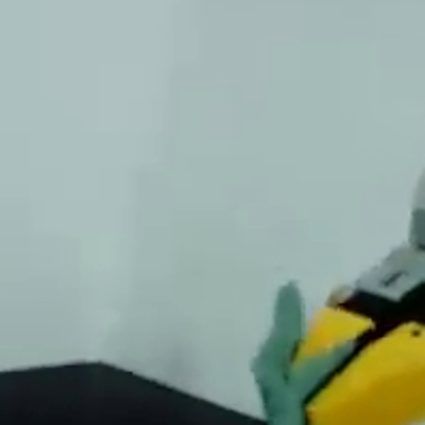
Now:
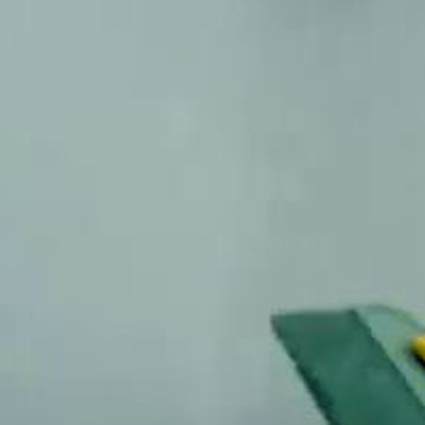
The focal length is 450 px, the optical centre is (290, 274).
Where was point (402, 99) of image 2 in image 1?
[339, 13]
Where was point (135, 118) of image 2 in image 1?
out of view
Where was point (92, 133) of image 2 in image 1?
[21, 4]
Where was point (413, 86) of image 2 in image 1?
[353, 3]
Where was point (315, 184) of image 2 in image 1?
[233, 78]
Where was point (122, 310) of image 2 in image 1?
[26, 187]
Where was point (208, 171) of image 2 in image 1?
[129, 51]
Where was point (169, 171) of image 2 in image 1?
[91, 48]
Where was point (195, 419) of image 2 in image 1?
[85, 299]
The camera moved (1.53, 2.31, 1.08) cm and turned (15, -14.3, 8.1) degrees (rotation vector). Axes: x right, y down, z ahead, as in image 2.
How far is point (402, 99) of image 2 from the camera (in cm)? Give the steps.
Match in image 1: (339, 13)
Lens distortion: too large to triangulate
Estimated depth ≈ 74.0 cm
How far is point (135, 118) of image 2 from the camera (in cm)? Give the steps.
Match in image 1: out of view, so can't triangulate
Estimated depth ≈ 63.6 cm
